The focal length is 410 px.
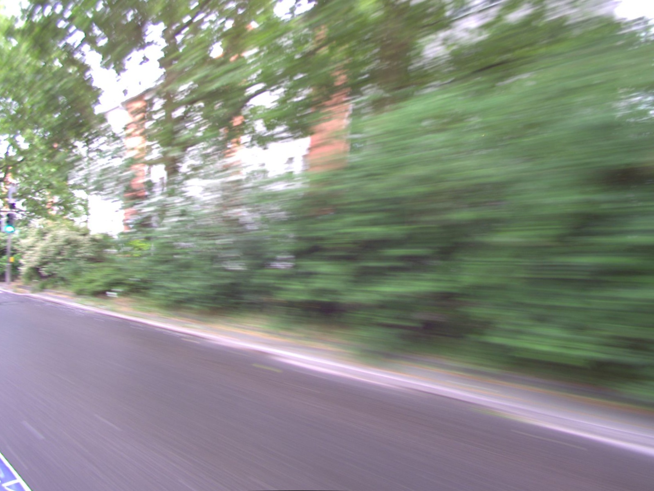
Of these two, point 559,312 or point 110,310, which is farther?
point 110,310

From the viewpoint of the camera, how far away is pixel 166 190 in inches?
372

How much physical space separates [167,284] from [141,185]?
234 cm

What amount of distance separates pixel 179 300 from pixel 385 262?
200 inches

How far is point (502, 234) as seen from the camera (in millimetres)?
4626

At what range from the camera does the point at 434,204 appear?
431cm

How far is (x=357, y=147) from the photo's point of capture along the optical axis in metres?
4.82

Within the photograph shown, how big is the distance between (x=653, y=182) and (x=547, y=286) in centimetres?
122

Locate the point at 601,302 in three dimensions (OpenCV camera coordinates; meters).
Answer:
(2.30, 0.47, 3.59)

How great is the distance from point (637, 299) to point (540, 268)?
80cm

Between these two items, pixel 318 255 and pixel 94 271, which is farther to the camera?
pixel 94 271

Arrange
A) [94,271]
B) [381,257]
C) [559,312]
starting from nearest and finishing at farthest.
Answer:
[559,312]
[381,257]
[94,271]

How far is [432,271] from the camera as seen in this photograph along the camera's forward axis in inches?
193

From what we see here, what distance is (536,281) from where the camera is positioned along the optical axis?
13.2 ft

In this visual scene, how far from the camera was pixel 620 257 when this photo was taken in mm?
3383

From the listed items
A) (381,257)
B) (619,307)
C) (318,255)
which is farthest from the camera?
(318,255)

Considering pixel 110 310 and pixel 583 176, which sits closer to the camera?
pixel 583 176

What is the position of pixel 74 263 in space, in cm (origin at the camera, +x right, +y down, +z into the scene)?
(-830, 56, 1289)

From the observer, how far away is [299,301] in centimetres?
711

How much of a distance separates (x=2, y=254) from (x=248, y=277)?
1899cm

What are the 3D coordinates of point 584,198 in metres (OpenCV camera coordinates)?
(2.10, -0.38, 3.48)

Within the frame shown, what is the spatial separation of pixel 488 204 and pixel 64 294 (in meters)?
12.2

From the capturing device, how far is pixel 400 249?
516 centimetres
